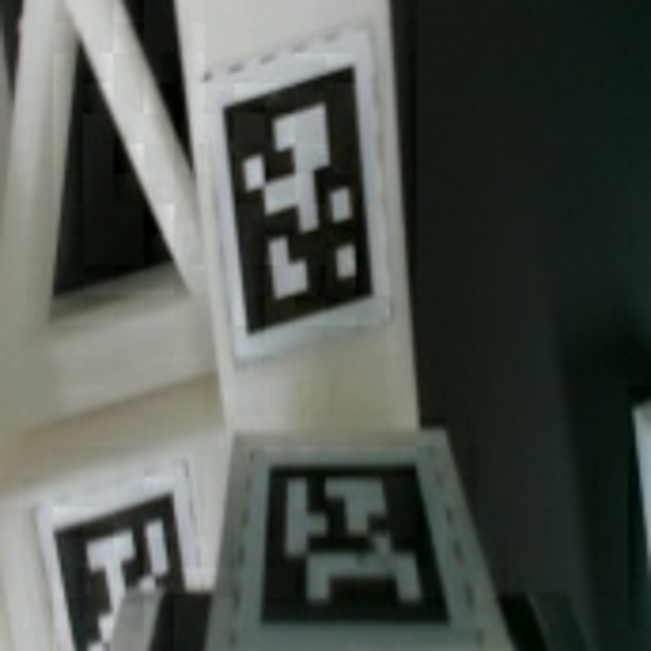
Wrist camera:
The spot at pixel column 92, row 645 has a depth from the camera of 0.103 m.
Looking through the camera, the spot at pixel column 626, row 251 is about 0.197 m away.
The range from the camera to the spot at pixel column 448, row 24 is 0.185 m.
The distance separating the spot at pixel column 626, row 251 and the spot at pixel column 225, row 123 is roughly 0.154 m.
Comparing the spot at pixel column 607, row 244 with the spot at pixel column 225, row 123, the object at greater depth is the spot at pixel column 607, row 244.
